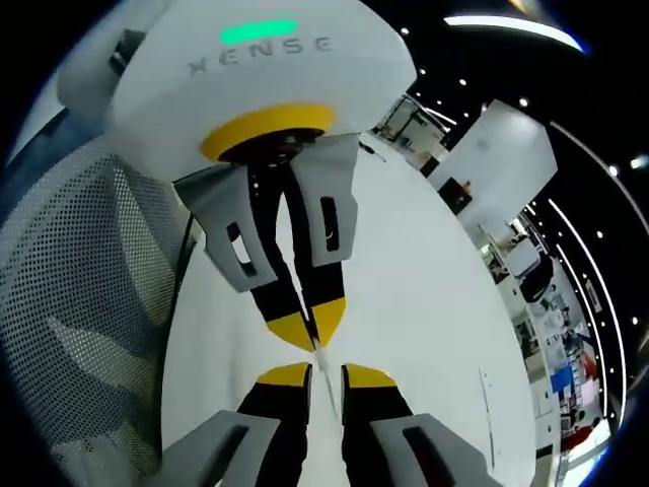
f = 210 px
How far is the point at (348, 274) from where the picture was taken? Tell me briefly.
Answer:
Looks like 0.331 m.
Between the point at (303, 342) and the point at (437, 132), what's closest to the camera? Tell me briefly.
Answer:
Going with the point at (303, 342).
Could you figure out which of the point at (232, 342) and the point at (418, 115) is farther away? Tell me briefly.
Answer:
The more distant is the point at (418, 115).
Please report the distance between the lens and the point at (419, 152). Tell me briefly.
Answer:
I'd say 4.691 m.
Please tell me the depth of the point at (345, 265) as seen from the camera. Tell me briefly.
Answer:
0.339 m or so.
